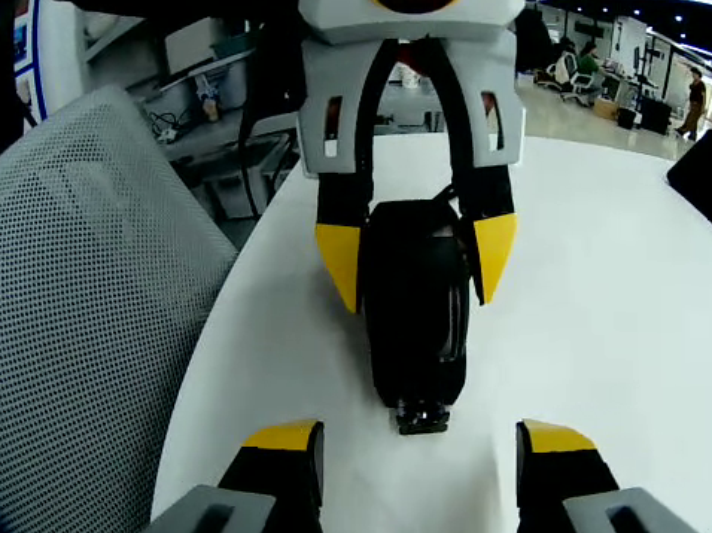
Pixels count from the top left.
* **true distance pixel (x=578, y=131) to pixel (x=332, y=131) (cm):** 348
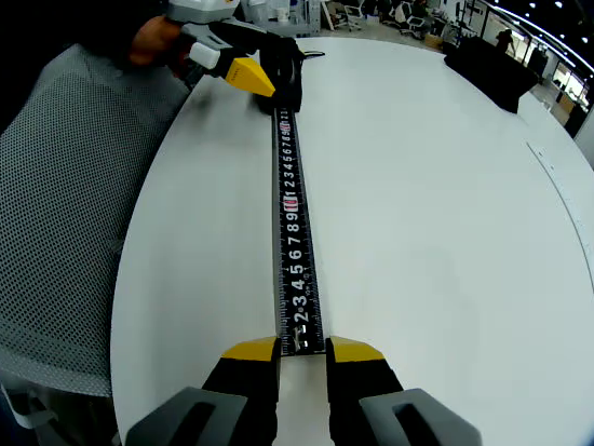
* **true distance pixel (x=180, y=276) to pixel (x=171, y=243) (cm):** 3
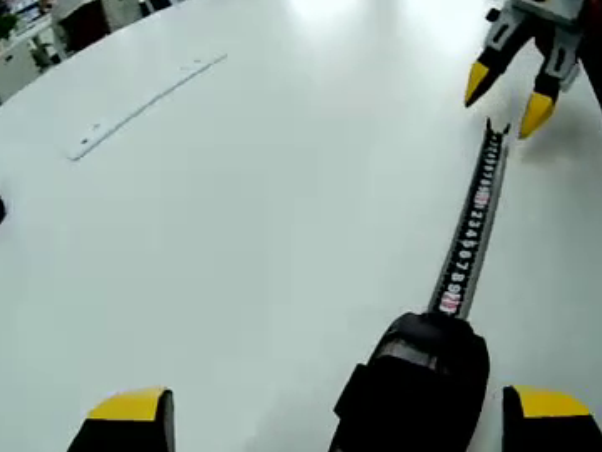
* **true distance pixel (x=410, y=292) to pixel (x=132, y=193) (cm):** 27
